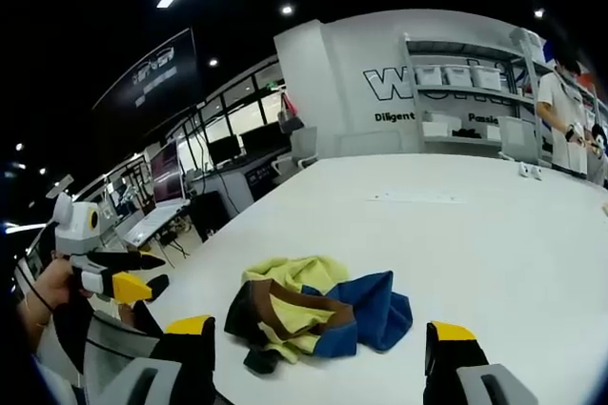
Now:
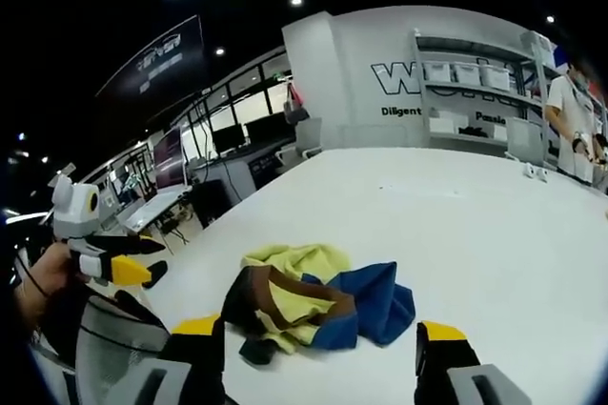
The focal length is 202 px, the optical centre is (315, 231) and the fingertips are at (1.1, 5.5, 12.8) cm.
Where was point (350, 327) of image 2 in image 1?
[350, 335]
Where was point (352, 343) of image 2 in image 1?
[352, 351]
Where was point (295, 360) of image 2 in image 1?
[298, 369]
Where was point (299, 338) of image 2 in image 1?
[301, 348]
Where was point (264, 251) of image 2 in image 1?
[264, 264]
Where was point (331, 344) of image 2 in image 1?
[332, 352]
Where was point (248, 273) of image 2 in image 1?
[249, 288]
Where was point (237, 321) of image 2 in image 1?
[241, 333]
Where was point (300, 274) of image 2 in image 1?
[300, 286]
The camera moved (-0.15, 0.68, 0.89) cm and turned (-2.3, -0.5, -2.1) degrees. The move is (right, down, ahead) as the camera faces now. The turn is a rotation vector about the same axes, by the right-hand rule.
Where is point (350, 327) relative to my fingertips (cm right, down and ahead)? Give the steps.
Same point in image 1: (350, 335)
Lens distortion: too large to triangulate
Depth by eye ≈ 21.2 cm
Right of the camera ≈ 4.1 cm
Down from the camera ≈ 11.1 cm
From the fingertips = (right, down, depth) - fingertips = (4.1, 11.1, 21.2) - (1.1, 5.5, 12.8) = (3.0, 5.6, 8.4) cm
Would the fingertips close on that exact spot? no
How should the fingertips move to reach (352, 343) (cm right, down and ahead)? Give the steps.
Same point in image 1: (352, 351)
Lens distortion: too large to triangulate
Depth by eye ≈ 20.8 cm
Right of the camera ≈ 4.3 cm
Down from the camera ≈ 13.3 cm
From the fingertips = (right, down, depth) - fingertips = (4.3, 13.3, 20.8) - (1.1, 5.5, 12.8) = (3.2, 7.8, 8.0) cm
Would the fingertips close on that exact spot? no
